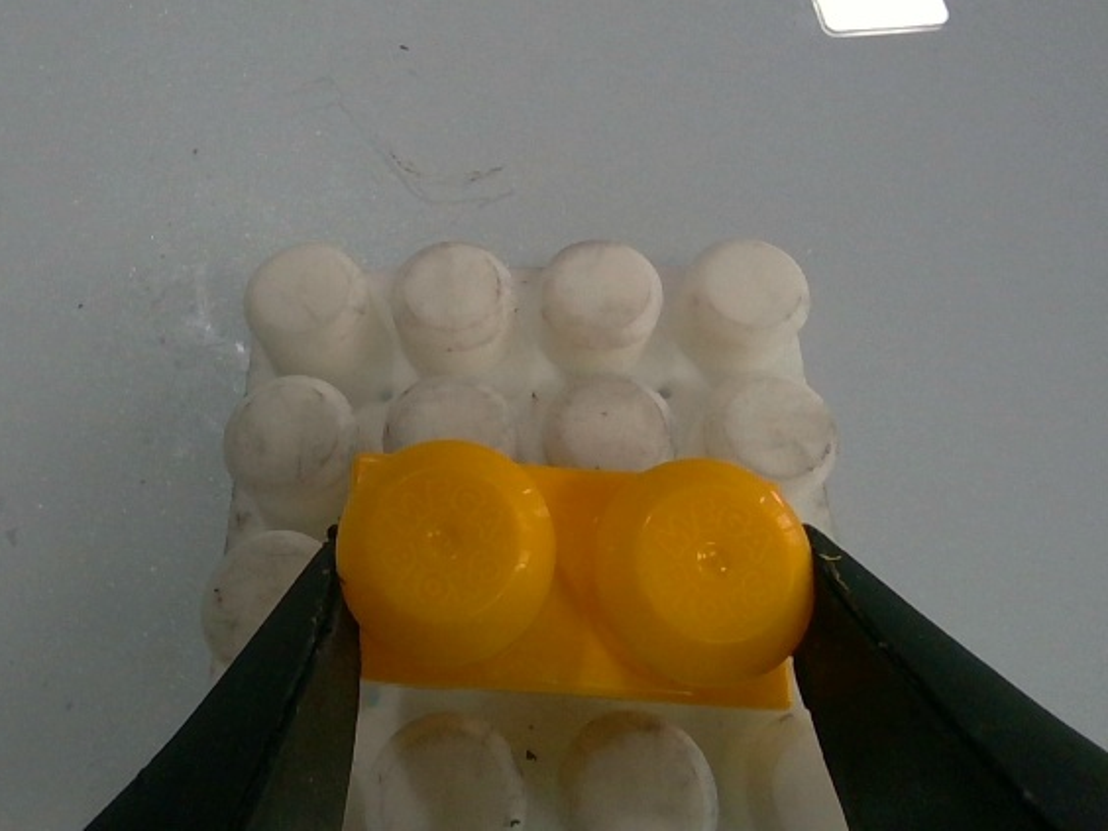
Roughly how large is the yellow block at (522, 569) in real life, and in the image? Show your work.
True span ≈ 5.2 cm
Edge pixels: (339, 558), (810, 587)
Apparent span = √((810 − 339)² + (587 − 558)²) = 472 px
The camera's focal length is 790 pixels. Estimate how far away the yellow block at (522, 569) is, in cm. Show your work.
Depth = focal length × true span / apparent span = 790 × 5.2 / 472 = 8.7 cm
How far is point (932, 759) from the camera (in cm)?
7.0
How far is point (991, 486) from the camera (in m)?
0.171
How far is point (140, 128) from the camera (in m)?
0.218
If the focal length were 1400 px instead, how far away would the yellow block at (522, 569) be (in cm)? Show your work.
Depth = focal length × true span / apparent span = 1400 × 5.2 / 472 = 15.4 cm
